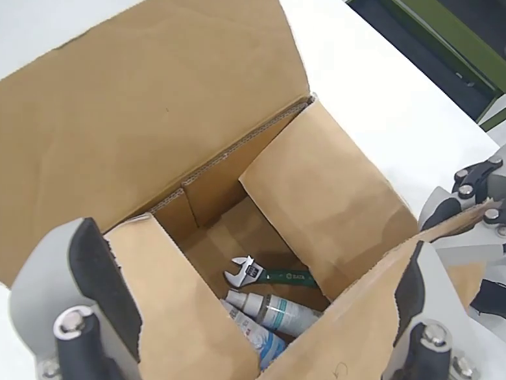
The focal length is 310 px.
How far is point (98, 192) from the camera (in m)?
0.233
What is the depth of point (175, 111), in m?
0.234
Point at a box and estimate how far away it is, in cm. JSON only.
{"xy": [178, 125], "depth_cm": 23.9}
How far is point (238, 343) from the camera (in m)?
0.244
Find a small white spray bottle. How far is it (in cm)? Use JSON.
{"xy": [281, 315], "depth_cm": 35.2}
